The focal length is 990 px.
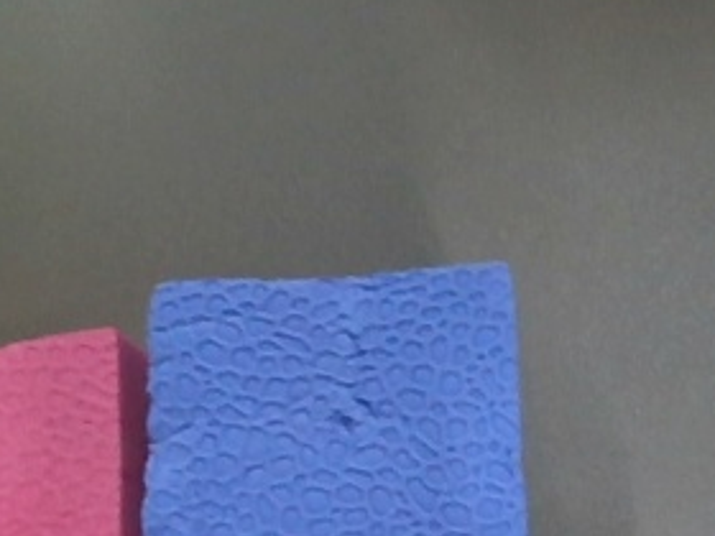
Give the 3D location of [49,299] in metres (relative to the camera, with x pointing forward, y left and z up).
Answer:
(0.229, 0.069, -0.008)

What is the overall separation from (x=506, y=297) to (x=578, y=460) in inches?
2.48

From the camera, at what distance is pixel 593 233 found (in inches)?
8.56

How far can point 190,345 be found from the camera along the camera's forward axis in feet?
0.506

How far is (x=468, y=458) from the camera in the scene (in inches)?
5.66

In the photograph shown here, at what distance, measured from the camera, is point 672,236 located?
215mm

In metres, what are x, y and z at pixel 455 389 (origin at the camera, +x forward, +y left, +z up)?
(0.148, -0.015, -0.018)

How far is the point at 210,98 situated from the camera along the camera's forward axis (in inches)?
9.54

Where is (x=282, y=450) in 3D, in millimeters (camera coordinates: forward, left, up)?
(147, 11, -27)

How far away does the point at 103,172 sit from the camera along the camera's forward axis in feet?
0.784

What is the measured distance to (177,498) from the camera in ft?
0.480

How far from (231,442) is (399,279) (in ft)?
0.119

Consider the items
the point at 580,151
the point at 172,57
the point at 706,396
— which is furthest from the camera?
the point at 172,57

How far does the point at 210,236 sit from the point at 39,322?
43 mm

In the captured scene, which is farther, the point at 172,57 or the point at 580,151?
the point at 172,57

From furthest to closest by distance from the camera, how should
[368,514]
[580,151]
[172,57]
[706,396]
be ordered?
[172,57] > [580,151] > [706,396] > [368,514]

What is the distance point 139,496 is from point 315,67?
125 mm

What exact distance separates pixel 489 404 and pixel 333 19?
0.130 meters

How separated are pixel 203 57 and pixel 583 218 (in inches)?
3.90

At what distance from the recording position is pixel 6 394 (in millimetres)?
155

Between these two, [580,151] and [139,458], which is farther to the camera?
[580,151]

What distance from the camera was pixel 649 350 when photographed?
0.676 ft

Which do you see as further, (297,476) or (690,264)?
(690,264)
